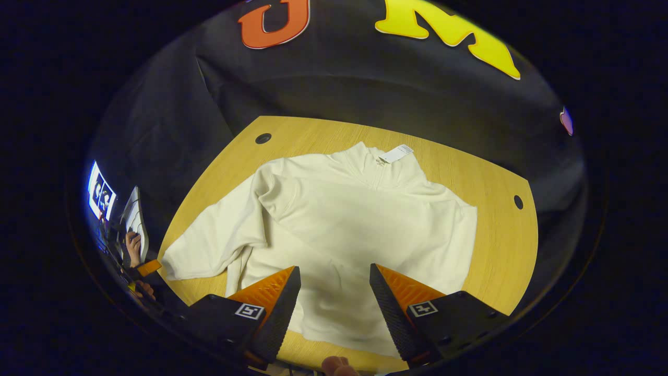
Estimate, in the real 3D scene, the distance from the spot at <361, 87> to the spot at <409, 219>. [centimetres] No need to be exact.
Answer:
39 cm
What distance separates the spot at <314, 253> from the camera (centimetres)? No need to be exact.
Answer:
28 cm
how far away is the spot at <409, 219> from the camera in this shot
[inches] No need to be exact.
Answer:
12 in
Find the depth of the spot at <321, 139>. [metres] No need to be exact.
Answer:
0.46 m
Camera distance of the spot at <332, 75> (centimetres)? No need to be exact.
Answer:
35 cm
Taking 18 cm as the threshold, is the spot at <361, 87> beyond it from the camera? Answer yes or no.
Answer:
Yes
